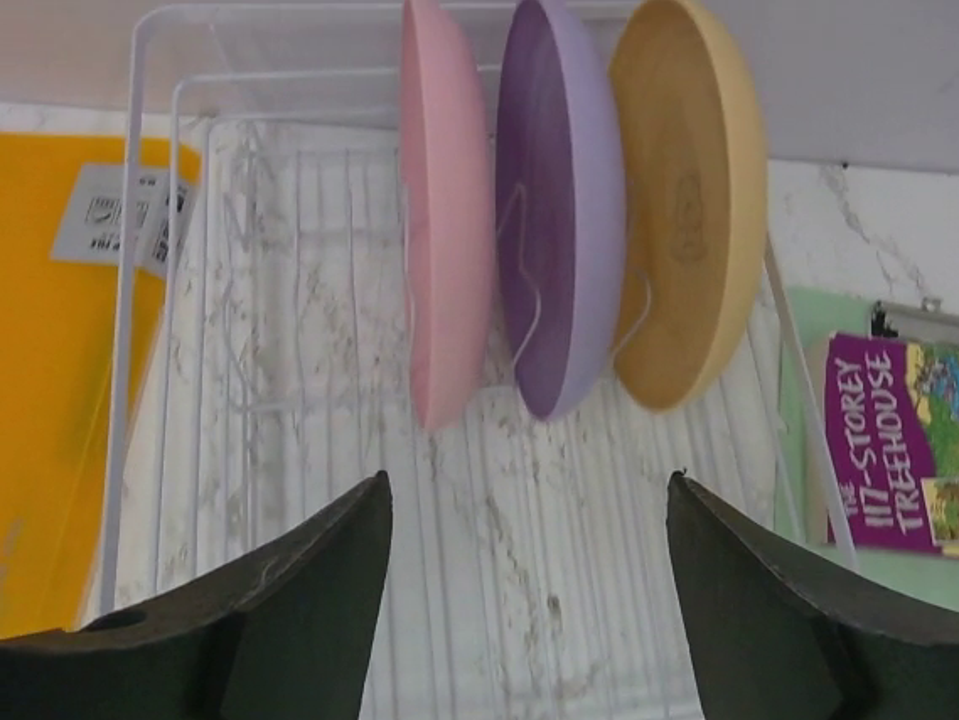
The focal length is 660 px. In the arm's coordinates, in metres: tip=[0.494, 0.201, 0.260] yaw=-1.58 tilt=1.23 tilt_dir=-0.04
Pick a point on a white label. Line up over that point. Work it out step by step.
White label: at (88, 236)
Where the gripper would land: (492, 590)
Error right in the picture ≈ -0.249 m
Error up in the picture ≈ 0.203 m
Picture right, in the arm's axes = (cos(yaw), sin(yaw)) = (cos(-1.58), sin(-1.58)) = (-0.009, -1.000)
Picture up, in the arm's axes = (-sin(yaw), cos(yaw)) = (1.000, -0.009)
Move = error right × picture right + error up × picture up = -0.249 × (-0.009, -1.000) + 0.203 × (1.000, -0.009) = (0.205, 0.247) m
Goal = tip + move = (0.494, 0.201) + (0.205, 0.247) = (0.699, 0.448) m
Length of the move = √(0.205² + 0.247²) = 0.321 m
Lined up already (within 0.02 m)? 0.321 ≥ 0.02, so no
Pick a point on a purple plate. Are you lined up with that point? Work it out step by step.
Purple plate: at (560, 81)
Where the gripper would land: (492, 590)
Error right in the picture ≈ 0.016 m
Error up in the picture ≈ 0.162 m
Picture right, in the arm's axes = (cos(yaw), sin(yaw)) = (cos(-1.58), sin(-1.58)) = (-0.009, -1.000)
Picture up, in the arm's axes = (-sin(yaw), cos(yaw)) = (1.000, -0.009)
Move = error right × picture right + error up × picture up = 0.016 × (-0.009, -1.000) + 0.162 × (1.000, -0.009) = (0.162, -0.017) m
Goal = tip + move = (0.494, 0.201) + (0.162, -0.017) = (0.656, 0.184) m
Length of the move = √(0.162² + (-0.017)²) = 0.163 m
Lined up (within 0.02 m)? 0.163 ≥ 0.02, so no
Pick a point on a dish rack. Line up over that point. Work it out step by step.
Dish rack: at (530, 678)
Where the gripper would land: (492, 590)
Error right in the picture ≈ 0.021 m
Error up in the picture ≈ -0.047 m
Picture right, in the arm's axes = (cos(yaw), sin(yaw)) = (cos(-1.58), sin(-1.58)) = (-0.009, -1.000)
Picture up, in the arm's axes = (-sin(yaw), cos(yaw)) = (1.000, -0.009)
Move = error right × picture right + error up × picture up = 0.021 × (-0.009, -1.000) + (-0.047) × (1.000, -0.009) = (-0.047, -0.021) m
Goal = tip + move = (0.494, 0.201) + (-0.047, -0.021) = (0.447, 0.180) m
Length of the move = √((-0.047)² + (-0.021)²) = 0.051 m
Lined up already (within 0.02 m)? 0.051 ≥ 0.02, so no
